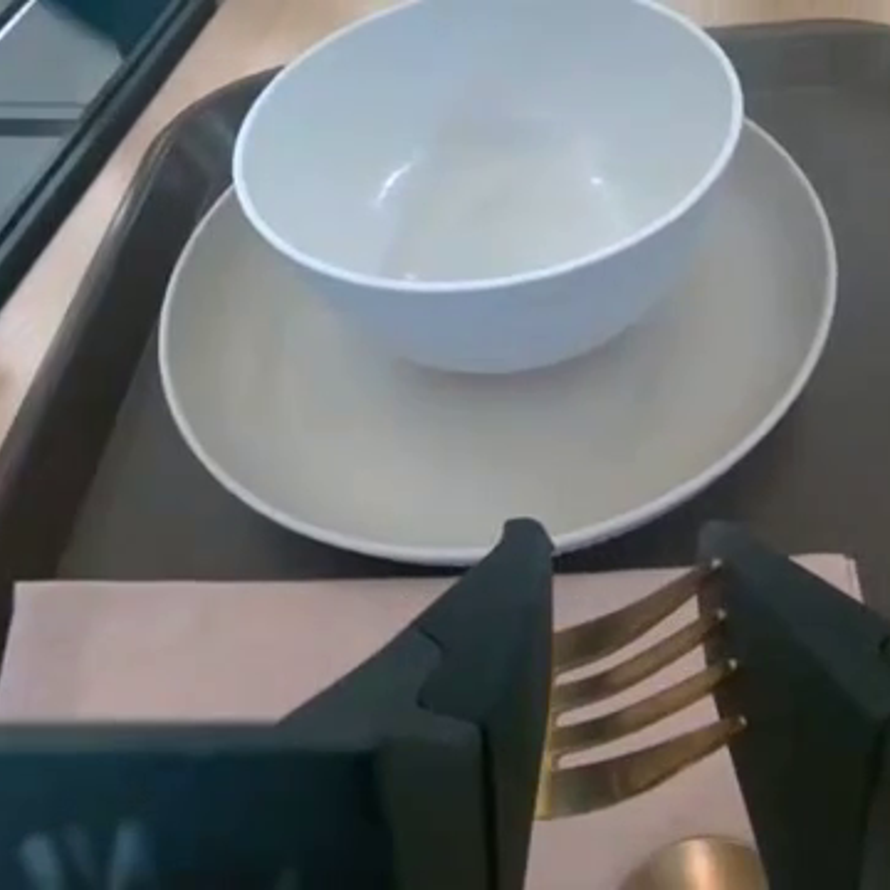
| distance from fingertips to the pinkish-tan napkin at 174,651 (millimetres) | 170 |
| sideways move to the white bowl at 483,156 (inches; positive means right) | -1.4 |
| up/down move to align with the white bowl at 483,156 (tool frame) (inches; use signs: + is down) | -2.0 |
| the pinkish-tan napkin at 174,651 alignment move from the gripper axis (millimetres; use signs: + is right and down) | [-118, 78] |
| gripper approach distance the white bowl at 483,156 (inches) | 8.4 |
